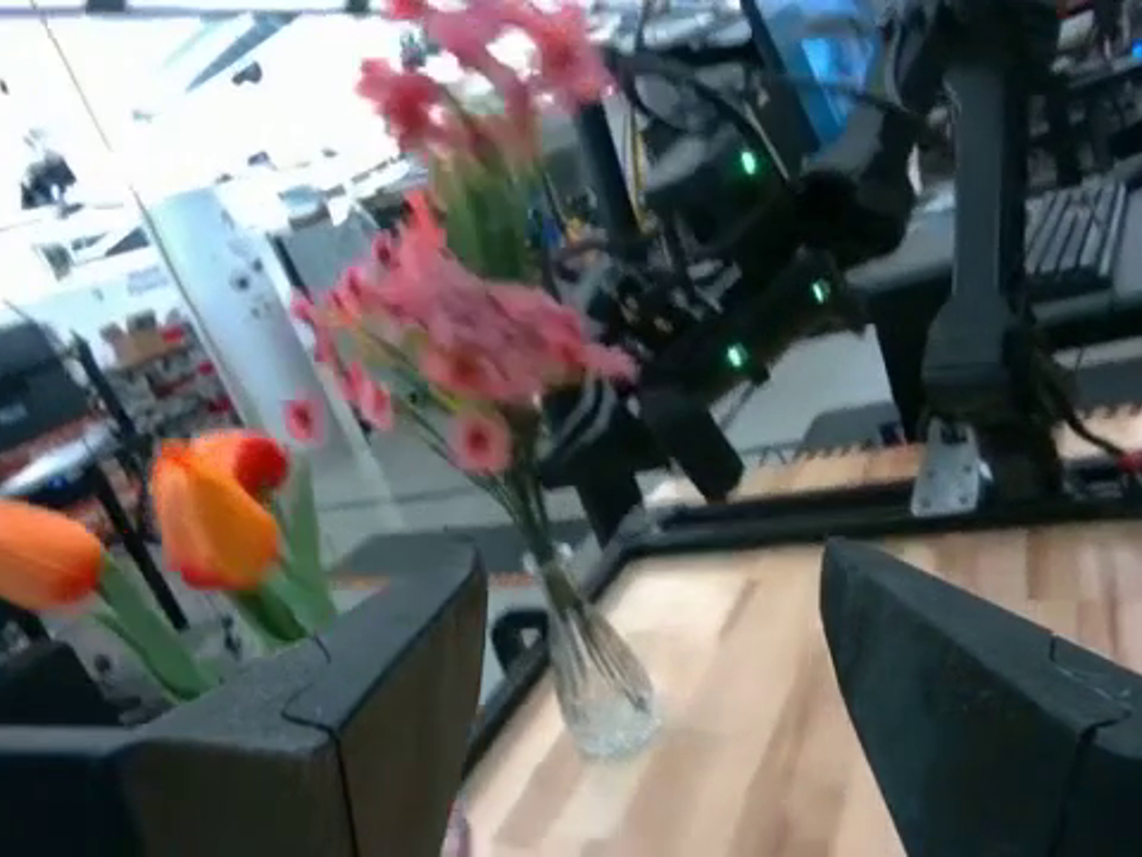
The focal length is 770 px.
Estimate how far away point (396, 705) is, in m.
0.07
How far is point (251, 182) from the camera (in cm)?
515.0
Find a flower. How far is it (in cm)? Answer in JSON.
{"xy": [243, 453], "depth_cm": 34.5}
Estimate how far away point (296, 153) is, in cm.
526.6
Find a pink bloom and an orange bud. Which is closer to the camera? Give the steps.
Pink bloom: at (481, 436), depth ≈ 38.9 cm
Orange bud: at (22, 548), depth ≈ 25.1 cm
Depths: 25.1 < 38.9
Answer: orange bud
